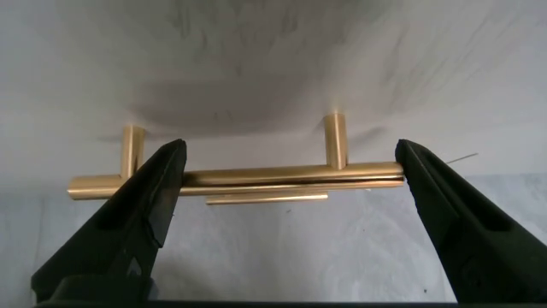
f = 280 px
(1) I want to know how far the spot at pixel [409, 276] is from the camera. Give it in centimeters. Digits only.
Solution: 45.2
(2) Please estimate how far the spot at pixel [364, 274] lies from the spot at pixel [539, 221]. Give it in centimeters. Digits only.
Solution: 29.1
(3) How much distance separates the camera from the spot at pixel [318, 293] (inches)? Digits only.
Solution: 18.4
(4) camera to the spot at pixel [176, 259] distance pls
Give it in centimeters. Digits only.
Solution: 50.6
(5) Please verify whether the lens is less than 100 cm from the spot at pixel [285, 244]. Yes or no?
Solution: yes
